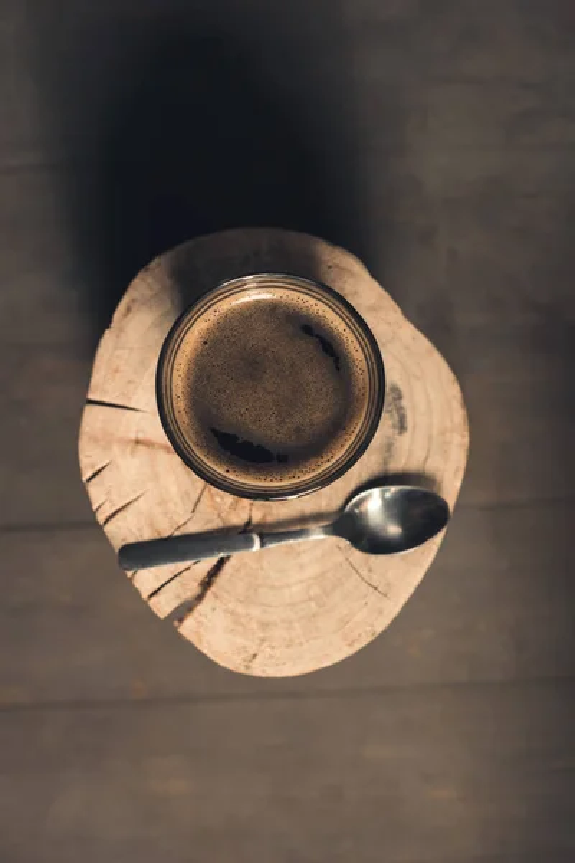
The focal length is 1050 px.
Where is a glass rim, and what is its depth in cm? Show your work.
Position in the image: (270, 488)
Edges: (155, 390), (383, 387)
Apparent span = √((383 - 155)² + (390 - 387)²) = 228 px
Actual span ≈ 8.2 cm
Depth = focal length · actual span / apparent span = 1050 · 8.2 / 228 = 37.8 cm
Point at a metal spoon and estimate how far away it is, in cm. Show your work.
Position in the image: (354, 527)
Edges: (118, 558), (449, 509)
Apparent span = √((449 - 118)² + (558 - 509)²) = 335 px
Actual span ≈ 12.7 cm
Depth = focal length · actual span / apparent span = 1050 · 12.7 / 335 = 39.8 cm
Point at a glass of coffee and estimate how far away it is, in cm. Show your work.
Position in the image: (269, 386)
Edges: (160, 414), (378, 357)
Apparent span = √((378 - 160)² + (414 - 357)²) = 225 px
Actual span ≈ 8.8 cm
Depth = focal length · actual span / apparent span = 1050 · 8.8 / 225 = 41.1 cm
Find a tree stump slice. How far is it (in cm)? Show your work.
Position in the image: (174, 501)
Edges: (213, 238), (308, 669)
Apparent span = √((308 - 213)² + (669 - 238)²) = 441 px
Actual span ≈ 16.9 cm
Depth = focal length · actual span / apparent span = 1050 · 16.9 / 441 = 40.2 cm
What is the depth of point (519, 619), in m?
0.459
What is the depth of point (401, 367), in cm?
40.0
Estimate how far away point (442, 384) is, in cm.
40.0
